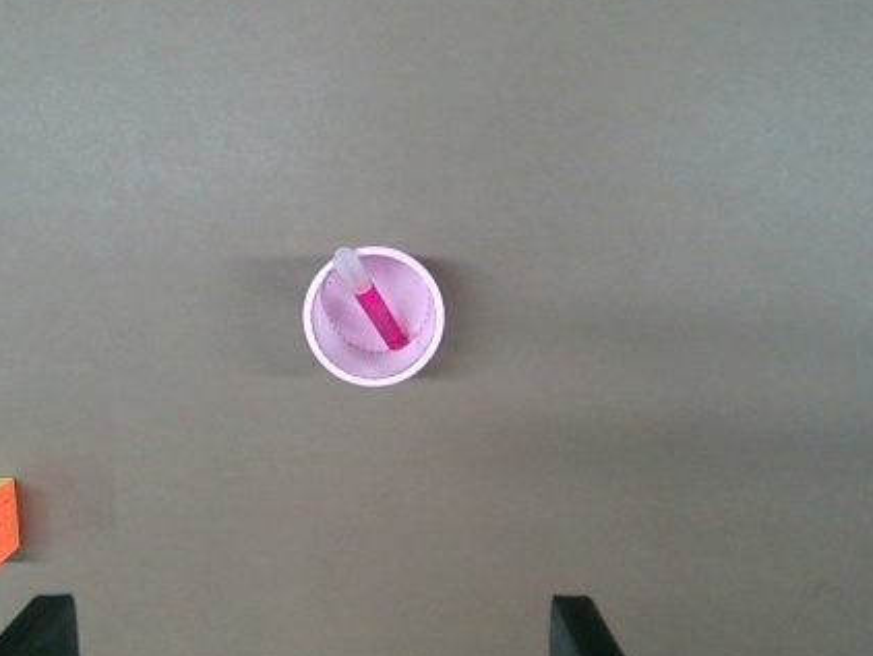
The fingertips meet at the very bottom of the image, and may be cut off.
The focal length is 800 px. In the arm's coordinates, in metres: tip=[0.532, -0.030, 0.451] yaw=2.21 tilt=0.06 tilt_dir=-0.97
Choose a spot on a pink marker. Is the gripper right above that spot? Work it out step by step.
Pink marker: at (348, 263)
Going straight down, the gripper lands at: (391, 373)
Gap right in the picture ~ -0.022 m
Gap up in the picture ~ 0.083 m
Picture right, in the arm's axes = (cos(yaw), sin(yaw)) = (cos(2.21), sin(2.21)) = (-0.597, 0.803)
Picture up, in the arm's axes = (-sin(yaw), cos(yaw)) = (-0.803, -0.597)
Move = gap right * picture right + gap up * picture up = -0.022 * (-0.597, 0.803) + 0.083 * (-0.803, -0.597) = (-0.054, -0.067) m
New position = tip + move = (0.532, -0.030) + (-0.054, -0.067) = (0.478, -0.097) m
Length of the move = sqrt((-0.054)**2 + (-0.067)**2) = 0.086 m
Lined up (within 0.02 m)? 0.086 >= 0.02, so no
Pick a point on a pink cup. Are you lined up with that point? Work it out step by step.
Pink cup: at (344, 336)
Going straight down, the gripper lands at: (391, 373)
Gap right in the picture ~ -0.035 m
Gap up in the picture ~ 0.031 m
Picture right, in the arm's axes = (cos(yaw), sin(yaw)) = (cos(2.21), sin(2.21)) = (-0.597, 0.803)
Picture up, in the arm's axes = (-sin(yaw), cos(yaw)) = (-0.803, -0.597)
Move = gap right * picture right + gap up * picture up = -0.035 * (-0.597, 0.803) + 0.031 * (-0.803, -0.597) = (-0.004, -0.047) m
New position = tip + move = (0.532, -0.030) + (-0.004, -0.047) = (0.528, -0.077) m
Length of the move = sqrt((-0.004)**2 + (-0.047)**2) = 0.047 m
Lined up (within 0.02 m)? 0.047 >= 0.02, so no
